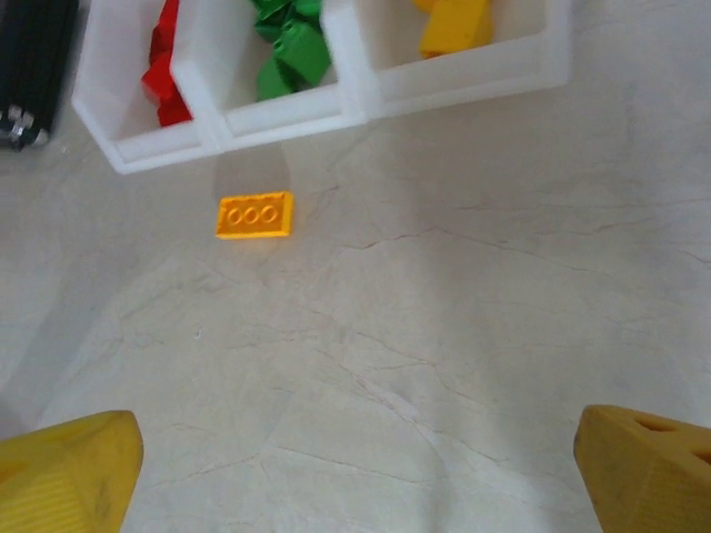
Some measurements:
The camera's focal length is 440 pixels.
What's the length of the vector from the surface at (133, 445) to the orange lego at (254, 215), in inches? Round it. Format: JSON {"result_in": 10}
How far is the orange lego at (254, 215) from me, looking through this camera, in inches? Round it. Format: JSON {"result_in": 13}
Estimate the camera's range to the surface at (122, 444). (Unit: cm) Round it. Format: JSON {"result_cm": 9}
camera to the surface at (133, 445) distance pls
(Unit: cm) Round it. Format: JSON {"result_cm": 9}
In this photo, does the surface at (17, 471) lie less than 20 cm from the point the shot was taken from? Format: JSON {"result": true}
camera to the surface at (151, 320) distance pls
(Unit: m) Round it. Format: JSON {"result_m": 0.37}
